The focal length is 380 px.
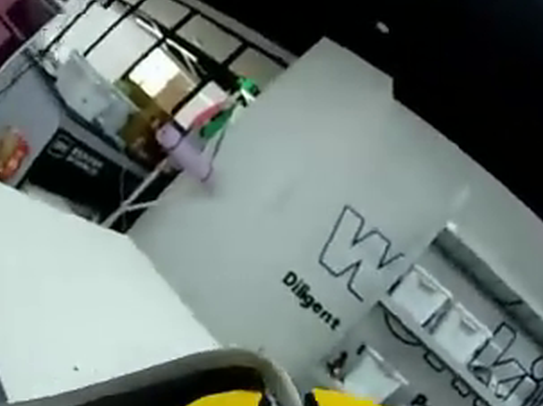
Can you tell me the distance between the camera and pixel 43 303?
1.713 feet

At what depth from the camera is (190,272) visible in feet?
9.16

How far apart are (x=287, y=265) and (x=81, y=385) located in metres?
2.33

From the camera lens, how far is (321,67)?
2973 millimetres

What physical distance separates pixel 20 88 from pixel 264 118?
1.89 m

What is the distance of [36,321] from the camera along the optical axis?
470 mm

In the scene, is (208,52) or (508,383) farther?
(208,52)

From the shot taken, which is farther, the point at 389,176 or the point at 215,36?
the point at 215,36

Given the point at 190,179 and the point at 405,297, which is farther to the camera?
the point at 190,179

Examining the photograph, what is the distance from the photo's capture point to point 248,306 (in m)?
2.71

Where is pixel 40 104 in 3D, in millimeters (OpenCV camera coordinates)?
(-1482, -645, 2051)

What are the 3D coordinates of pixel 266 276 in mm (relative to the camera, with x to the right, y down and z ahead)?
(-39, 537, 2737)

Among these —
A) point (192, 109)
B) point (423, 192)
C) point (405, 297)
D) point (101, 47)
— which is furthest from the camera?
point (101, 47)

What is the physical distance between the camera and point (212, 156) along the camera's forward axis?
264.7 centimetres

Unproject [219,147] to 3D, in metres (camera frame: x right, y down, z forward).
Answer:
(-0.374, -0.401, 2.701)

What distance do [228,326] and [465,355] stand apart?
1665mm

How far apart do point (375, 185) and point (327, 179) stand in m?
0.36

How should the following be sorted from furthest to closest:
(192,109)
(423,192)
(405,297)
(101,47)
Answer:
(101,47) > (192,109) > (423,192) > (405,297)

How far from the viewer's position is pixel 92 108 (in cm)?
217.4

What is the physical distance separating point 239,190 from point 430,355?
73.20 inches

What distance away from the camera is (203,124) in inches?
100.23

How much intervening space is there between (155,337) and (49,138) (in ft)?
5.82

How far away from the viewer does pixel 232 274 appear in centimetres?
276.5
